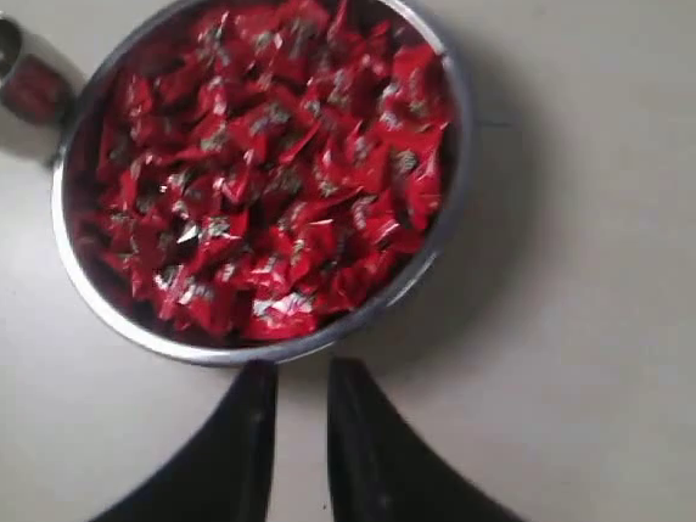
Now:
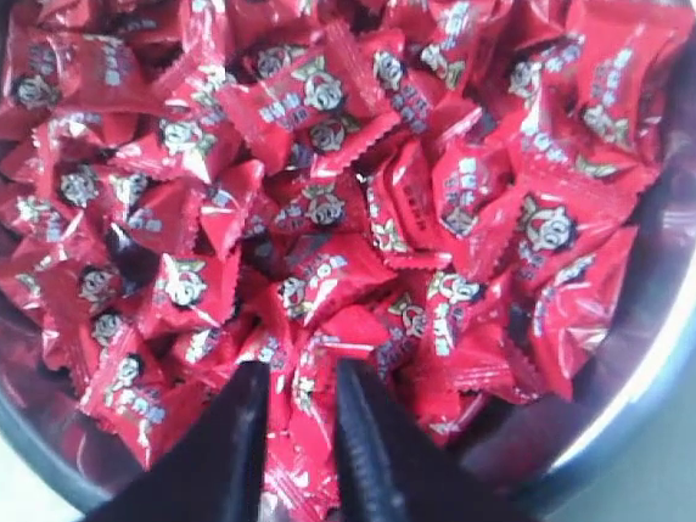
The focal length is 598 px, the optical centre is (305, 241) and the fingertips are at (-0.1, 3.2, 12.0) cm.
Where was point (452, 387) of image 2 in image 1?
[370, 245]
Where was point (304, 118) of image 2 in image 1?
[272, 129]
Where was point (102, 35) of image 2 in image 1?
[159, 116]
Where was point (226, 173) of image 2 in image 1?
[234, 164]
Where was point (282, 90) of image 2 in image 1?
[258, 117]
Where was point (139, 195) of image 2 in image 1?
[187, 181]
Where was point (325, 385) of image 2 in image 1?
[308, 246]
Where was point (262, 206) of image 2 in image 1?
[256, 177]
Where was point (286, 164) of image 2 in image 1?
[267, 160]
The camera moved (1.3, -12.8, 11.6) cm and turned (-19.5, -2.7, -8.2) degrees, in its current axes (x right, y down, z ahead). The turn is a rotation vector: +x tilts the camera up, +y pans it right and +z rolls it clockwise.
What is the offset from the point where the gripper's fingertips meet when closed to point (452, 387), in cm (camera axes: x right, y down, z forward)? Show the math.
In image 1: (370, 245)
Lens distortion: small
Corrected for the turn = (370, 245) rotated by (19.5, 2.7, 8.2) degrees = (417, 46)
Parallax in y = 46 - 387 = -341 px
Pixels from centre = 46 - 241 = -195 px
Depth = (focal length * move down - pixels from centre * move ahead) / parallax = (598 * (-12.8) - (-195) * 11.6) / (-341) = (-7654.4 - (-2262)) / (-341) = -5392.4 / (-341) = 15.8 cm
Right of the camera = (x - centre x) * depth / focal length = (452 - 305) * 15.8 / 598 = 3.9 cm
Down from the camera = (y - centre y) * depth / focal length = (387 - 241) * 15.8 / 598 = 3.9 cm
From the fingertips = (right, down, depth) - fingertips = (3.9, 3.9, 15.8) - (-0.1, 3.2, 12.0) = (4.0, 0.7, 3.8) cm
Would the fingertips close on that exact spot? no
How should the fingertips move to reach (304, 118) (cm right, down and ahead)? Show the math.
In image 1: (272, 129)
Lens distortion: small
Corrected for the turn = (272, 129) rotated by (19.5, 2.7, 8.2) degrees = (332, -107)
Parallax in y = -107 - 118 = -225 px
Pixels from centre = -107 - 241 = -348 px
Depth = (focal length * move down - pixels from centre * move ahead) / parallax = (598 * (-12.8) - (-348) * 11.6) / (-225) = (-7654.4 - (-4036.8)) / (-225) = -3617.6 / (-225) = 16.1 cm
Right of the camera = (x - centre x) * depth / focal length = (304 - 305) * 16.1 / 598 = 0.0 cm
Down from the camera = (y - centre y) * depth / focal length = (118 - 241) * 16.1 / 598 = -3.3 cm
From the fingertips = (right, down, depth) - fingertips = (0.0, -3.3, 16.1) - (-0.1, 3.2, 12.0) = (0.1, -6.5, 4.1) cm
Would the fingertips close on that exact spot? no
